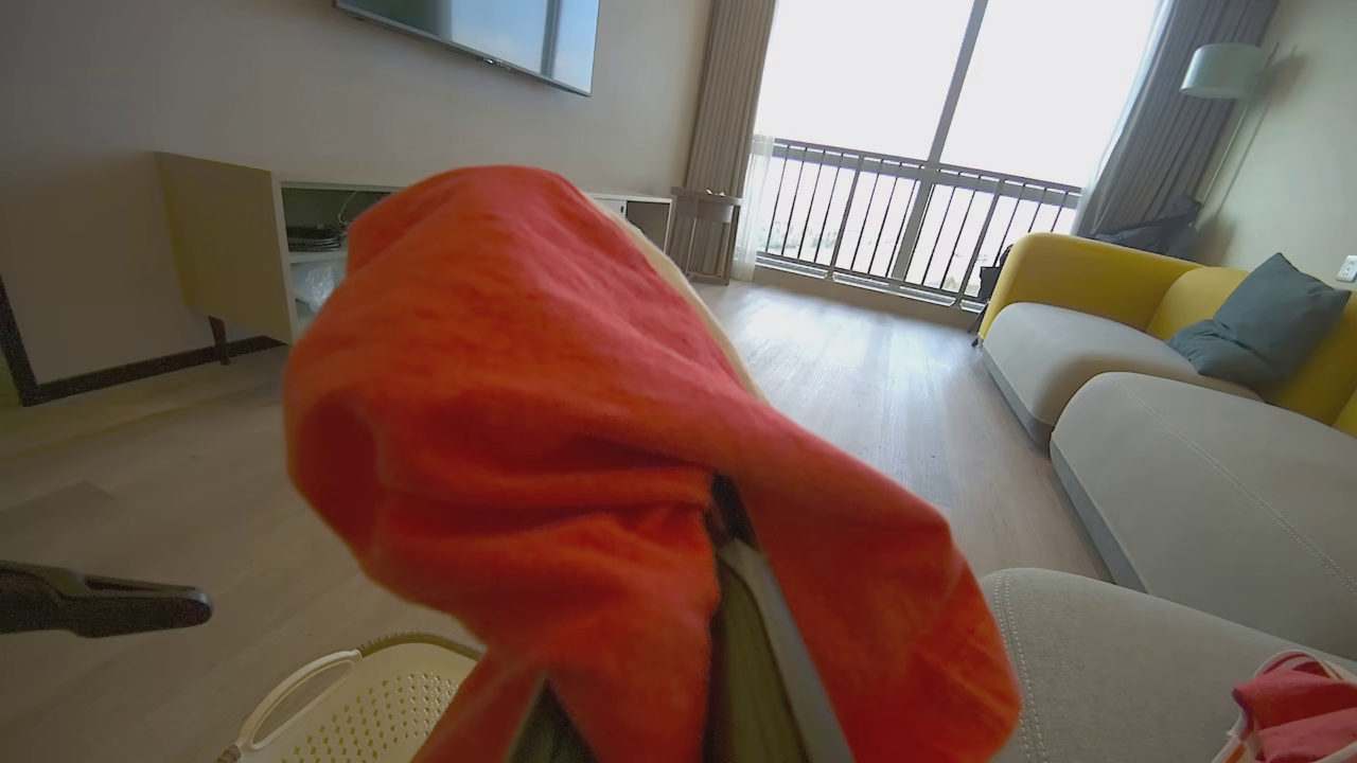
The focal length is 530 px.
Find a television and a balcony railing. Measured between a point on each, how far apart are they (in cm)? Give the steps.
Television: pixel (530, 35), depth ≈ 191.2 cm
Balcony railing: pixel (883, 220), depth ≈ 348.2 cm
Gap in the image plane ≈ 192.2 cm
Depth gap = 348.2 − 191.2 = 157.0 cm
Total distance = √(gap in the image plane² + depth gap²) = √(192.2² + 157.0²) = 248.2 cm
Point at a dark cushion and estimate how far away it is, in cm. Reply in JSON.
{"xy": [1246, 348], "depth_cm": 137.8}
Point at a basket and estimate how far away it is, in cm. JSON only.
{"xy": [351, 711], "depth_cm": 50.5}
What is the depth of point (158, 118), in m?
1.10
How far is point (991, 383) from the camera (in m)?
2.20
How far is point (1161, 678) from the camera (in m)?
0.34
